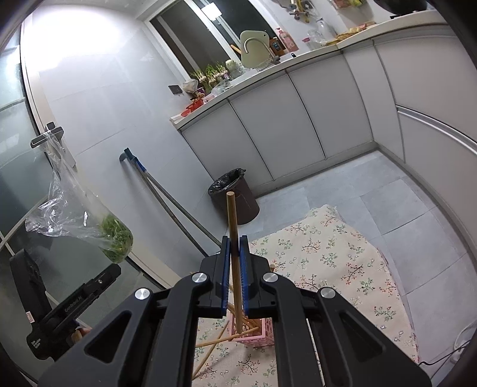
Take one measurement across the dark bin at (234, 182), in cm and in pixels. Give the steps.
Physical size ≈ 36.5 cm
Edges: (223, 175), (247, 222)
Size in the image = √((247 − 223)² + (222 − 175)²) = 53 px
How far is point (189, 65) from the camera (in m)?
1.480
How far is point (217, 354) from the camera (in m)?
0.334
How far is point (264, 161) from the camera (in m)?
1.220
